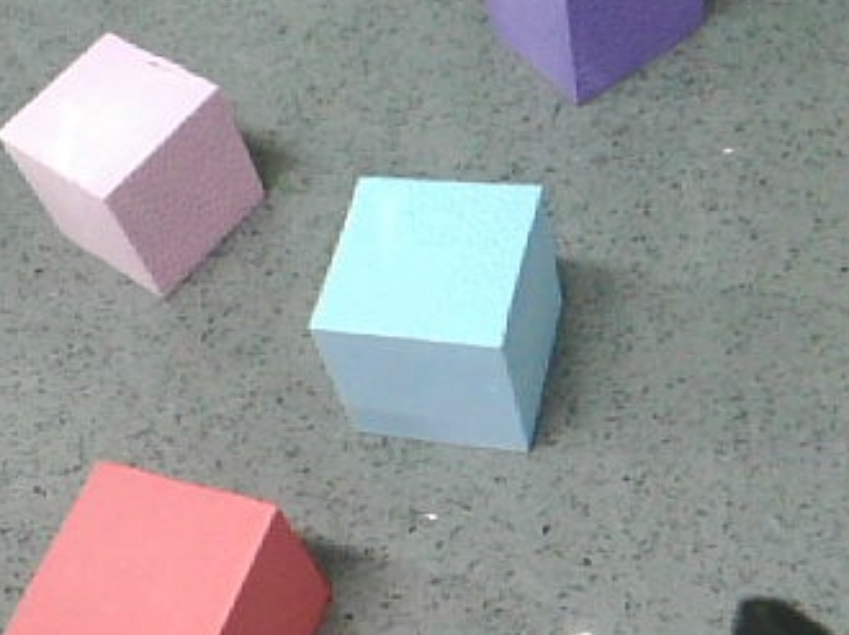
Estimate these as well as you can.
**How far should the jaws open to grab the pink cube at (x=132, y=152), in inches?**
Around 3.3 inches

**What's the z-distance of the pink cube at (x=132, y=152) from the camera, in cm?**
Around 43.8 centimetres

